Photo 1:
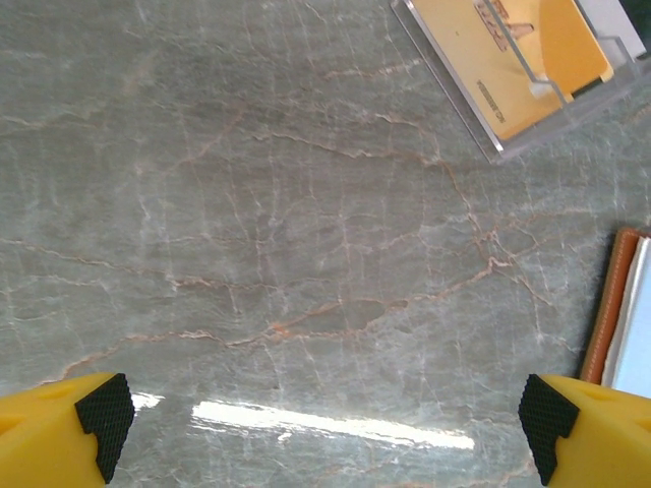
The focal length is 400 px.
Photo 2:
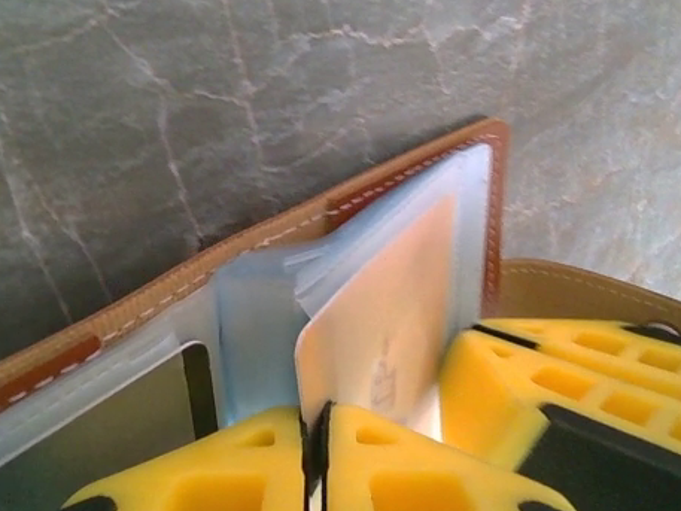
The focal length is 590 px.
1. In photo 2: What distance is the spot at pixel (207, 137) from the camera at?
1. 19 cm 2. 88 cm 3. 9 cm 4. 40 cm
3.
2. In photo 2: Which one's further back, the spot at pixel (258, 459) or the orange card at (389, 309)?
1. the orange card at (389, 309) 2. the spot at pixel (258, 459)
1.
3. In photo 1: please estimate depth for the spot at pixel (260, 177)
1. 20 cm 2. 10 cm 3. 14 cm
1.
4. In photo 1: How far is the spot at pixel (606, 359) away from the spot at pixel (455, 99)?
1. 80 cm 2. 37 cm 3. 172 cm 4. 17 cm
4.
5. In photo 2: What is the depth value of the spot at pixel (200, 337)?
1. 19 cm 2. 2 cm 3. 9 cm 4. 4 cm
3.
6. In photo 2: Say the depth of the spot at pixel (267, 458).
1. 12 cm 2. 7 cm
2.
